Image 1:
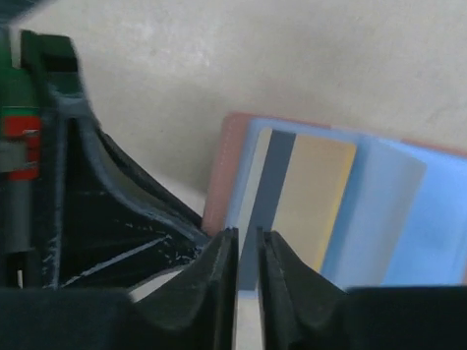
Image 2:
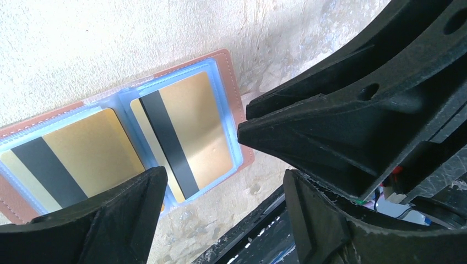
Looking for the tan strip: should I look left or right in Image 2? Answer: Left
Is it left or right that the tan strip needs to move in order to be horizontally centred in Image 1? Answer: Left
